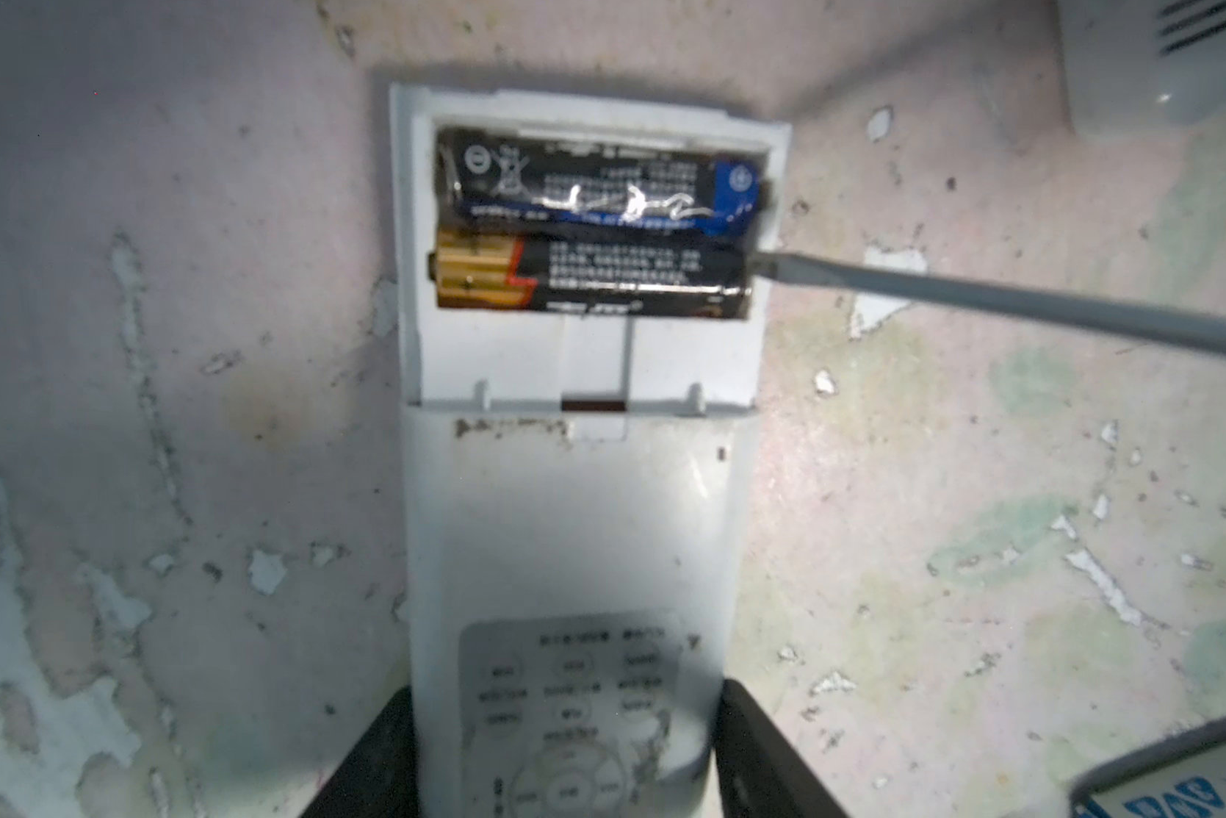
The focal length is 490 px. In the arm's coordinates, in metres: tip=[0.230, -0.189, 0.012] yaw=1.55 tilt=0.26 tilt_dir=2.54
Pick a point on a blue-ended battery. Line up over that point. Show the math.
Blue-ended battery: pixel (506, 176)
Spot straight below the gripper: (559, 704)
Gap right in the picture ~ -0.009 m
Gap up in the picture ~ 0.085 m
Picture right, in the arm's axes = (cos(yaw), sin(yaw)) = (cos(1.55), sin(1.55)) = (0.021, 1.000)
Picture up, in the arm's axes = (-sin(yaw), cos(yaw)) = (-1.000, 0.021)
Move = gap right * picture right + gap up * picture up = -0.009 * (0.021, 1.000) + 0.085 * (-1.000, 0.021) = (-0.085, -0.007) m
New position = tip + move = (0.230, -0.189) + (-0.085, -0.007) = (0.145, -0.196) m
Distance to move = sqrt((-0.085)**2 + (-0.007)**2) = 0.085 m
Lined up before moving (within 0.02 m)? 0.085 >= 0.02, so no
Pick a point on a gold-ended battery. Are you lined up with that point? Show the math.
Gold-ended battery: pixel (599, 271)
Spot straight below the gripper: (559, 704)
Gap right in the picture ~ 0.003 m
Gap up in the picture ~ 0.073 m
Picture right, in the arm's axes = (cos(yaw), sin(yaw)) = (cos(1.55), sin(1.55)) = (0.021, 1.000)
Picture up, in the arm's axes = (-sin(yaw), cos(yaw)) = (-1.000, 0.021)
Move = gap right * picture right + gap up * picture up = 0.003 * (0.021, 1.000) + 0.073 * (-1.000, 0.021) = (-0.073, 0.005) m
New position = tip + move = (0.230, -0.189) + (-0.073, 0.005) = (0.157, -0.184) m
Distance to move = sqrt((-0.073)**2 + 0.005**2) = 0.073 m
Lined up (within 0.02 m)? 0.073 >= 0.02, so no
